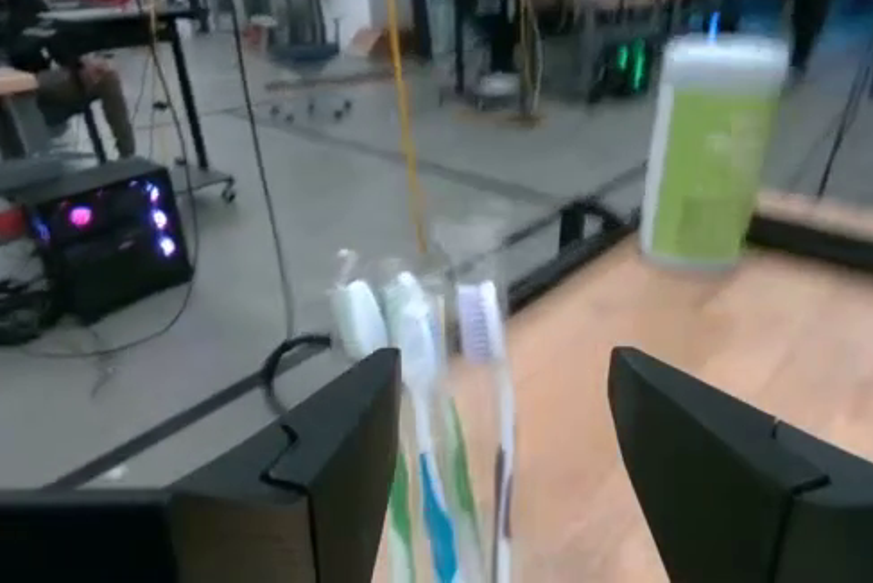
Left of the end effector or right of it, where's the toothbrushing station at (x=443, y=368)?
left
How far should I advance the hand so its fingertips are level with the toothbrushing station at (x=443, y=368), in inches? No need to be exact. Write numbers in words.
four inches
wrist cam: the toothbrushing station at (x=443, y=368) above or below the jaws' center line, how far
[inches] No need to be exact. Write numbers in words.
down two inches
